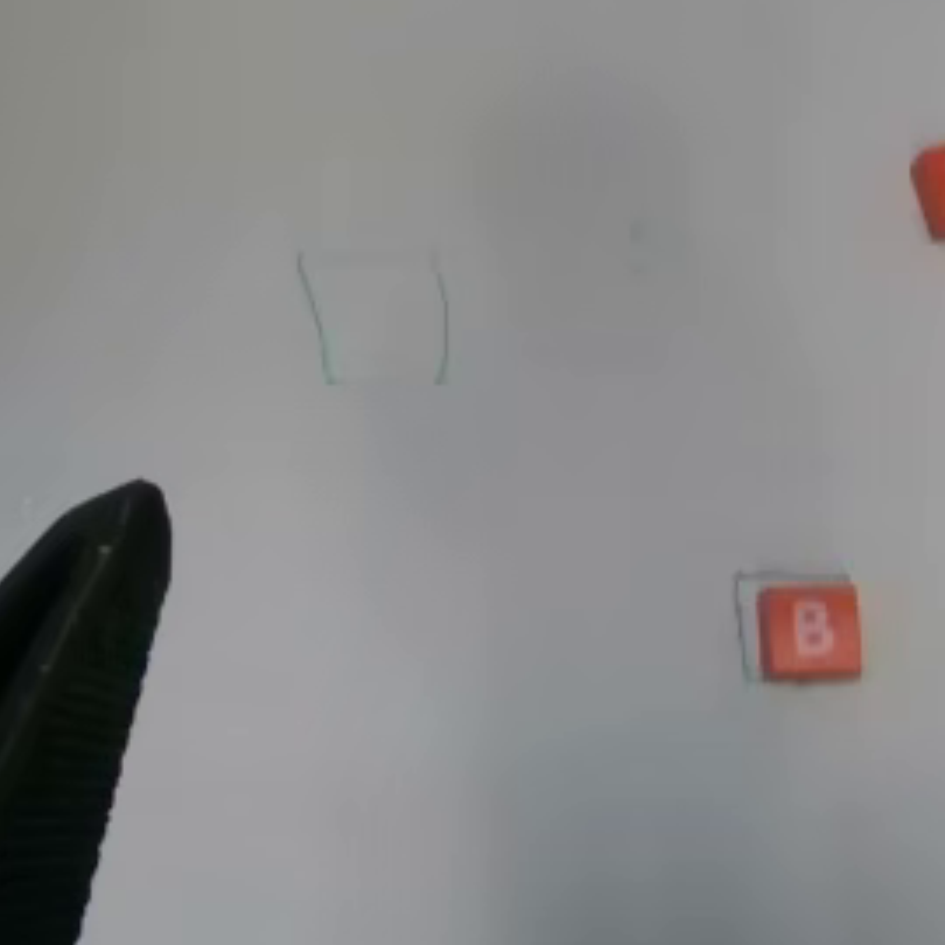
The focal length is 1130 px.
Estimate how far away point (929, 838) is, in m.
0.374
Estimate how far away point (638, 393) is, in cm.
39.6
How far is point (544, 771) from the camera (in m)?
0.373
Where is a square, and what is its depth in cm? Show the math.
Position in the image: (810, 614)
Endpoints: (761, 633), (859, 633)
Span in the image = 859 - 761 = 98 px
Actual span ≈ 3.2 cm
Distance = focal length · actual span / span in the image = 1130 · 3.2 / 98 = 36.9 cm
